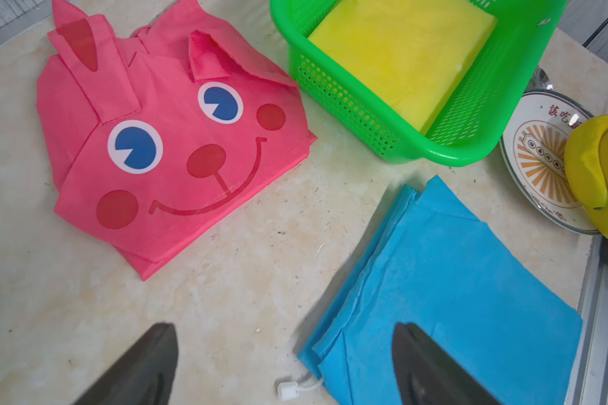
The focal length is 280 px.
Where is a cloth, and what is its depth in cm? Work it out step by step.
Location: (173, 116)
Edges: (64, 1), (227, 214)
Size in pixels = sqrt((227 - 64)^2 + (214 - 1)^2) = 268 px
True size: about 29.0 cm
Distance = focal length * true size / size in pixels = 280 * 29.0 / 268 = 30.3 cm
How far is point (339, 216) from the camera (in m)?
0.312
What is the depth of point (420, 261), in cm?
29.2
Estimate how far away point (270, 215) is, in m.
0.298
